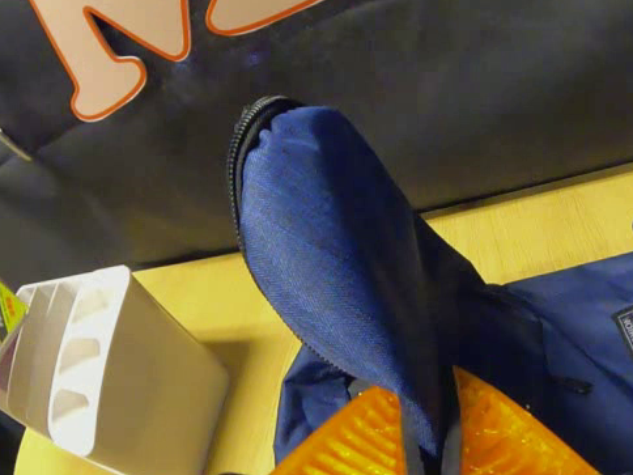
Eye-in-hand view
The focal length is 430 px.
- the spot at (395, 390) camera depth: 11 cm
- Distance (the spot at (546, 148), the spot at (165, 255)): 60 cm
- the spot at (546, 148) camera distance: 41 cm
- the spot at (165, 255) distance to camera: 68 cm
